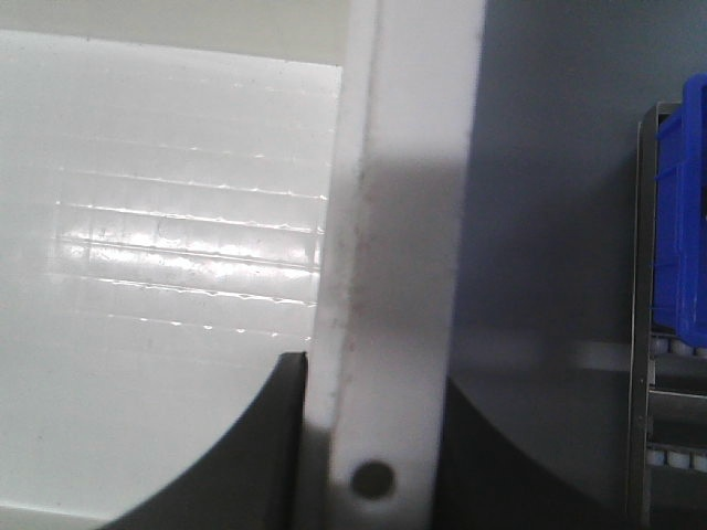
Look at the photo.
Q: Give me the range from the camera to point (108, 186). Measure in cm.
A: I'd estimate 29.6 centimetres.
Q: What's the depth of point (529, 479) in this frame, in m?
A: I'd say 0.073 metres.
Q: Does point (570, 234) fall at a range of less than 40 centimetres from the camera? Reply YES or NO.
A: NO.
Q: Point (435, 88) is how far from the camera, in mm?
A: Close to 79 millimetres.
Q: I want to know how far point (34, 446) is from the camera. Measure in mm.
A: Depth: 291 millimetres.
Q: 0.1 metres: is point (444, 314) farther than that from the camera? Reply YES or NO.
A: NO.
